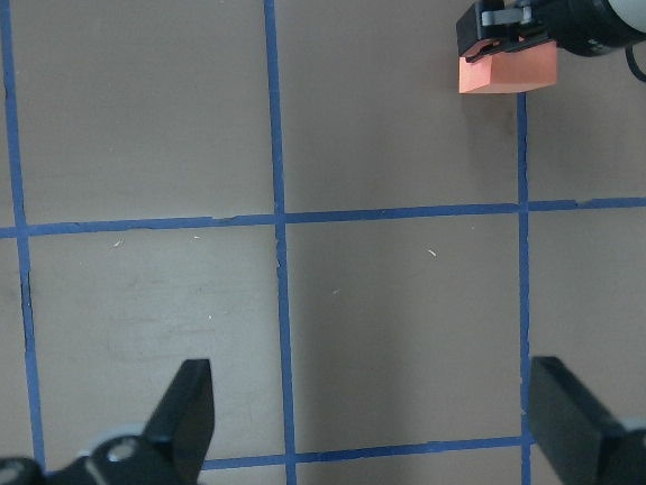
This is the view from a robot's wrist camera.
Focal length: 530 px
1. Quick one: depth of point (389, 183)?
50.9 centimetres
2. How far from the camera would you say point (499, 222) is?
51.8 centimetres
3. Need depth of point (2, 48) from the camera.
48.2 centimetres
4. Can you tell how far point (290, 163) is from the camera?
50.3 centimetres
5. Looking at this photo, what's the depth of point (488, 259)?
52.0 centimetres
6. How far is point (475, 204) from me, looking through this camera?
51.6 centimetres
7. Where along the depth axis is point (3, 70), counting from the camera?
48.3 centimetres
